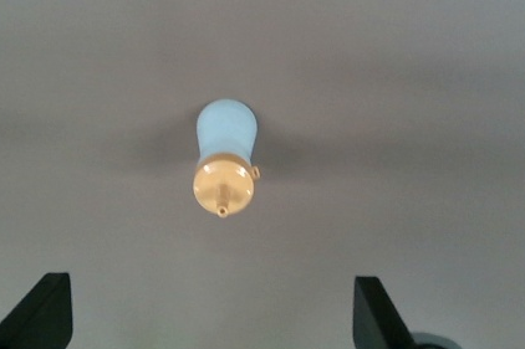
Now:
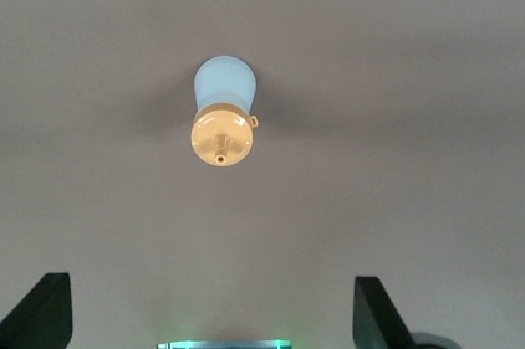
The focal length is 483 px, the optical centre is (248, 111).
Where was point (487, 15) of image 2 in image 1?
[484, 79]
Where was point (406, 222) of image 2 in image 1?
[392, 272]
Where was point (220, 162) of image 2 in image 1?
[222, 213]
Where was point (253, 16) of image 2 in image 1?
[259, 64]
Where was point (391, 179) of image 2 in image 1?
[381, 229]
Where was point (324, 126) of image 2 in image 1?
[319, 173]
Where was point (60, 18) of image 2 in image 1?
[71, 50]
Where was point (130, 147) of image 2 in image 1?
[127, 180]
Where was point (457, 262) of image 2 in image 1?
[440, 315]
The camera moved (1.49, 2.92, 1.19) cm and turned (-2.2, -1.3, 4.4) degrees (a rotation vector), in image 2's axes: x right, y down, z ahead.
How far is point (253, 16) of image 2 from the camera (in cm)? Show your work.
Match in image 1: (259, 64)
Lens distortion: small
Corrected for the turn = (259, 64) rotated by (2.2, 1.3, -4.4) degrees = (266, 44)
Disparity in y = 44 - 16 = 28 px
Pixels from centre = 44 - 111 = -67 px
Depth = (focal length * move down - pixels from centre * move ahead) / disparity = (483 * 2.92 - (-67) * 1.19) / 28 = (1410.36 - (-79.73)) / 28 = 1490.09 / 28 = 53.2 cm
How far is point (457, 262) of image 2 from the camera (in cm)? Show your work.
Match in image 1: (440, 315)
Lens distortion: small
Corrected for the turn = (440, 315) rotated by (2.2, 1.3, -4.4) degrees = (464, 280)
Disparity in y = 280 - 262 = 18 px
Pixels from centre = 280 - 111 = 169 px
Depth = (focal length * move down - pixels from centre * move ahead) / disparity = (483 * 2.92 - 169 * 1.19) / 18 = (1410.36 - 201.11) / 18 = 1209.25 / 18 = 67.2 cm
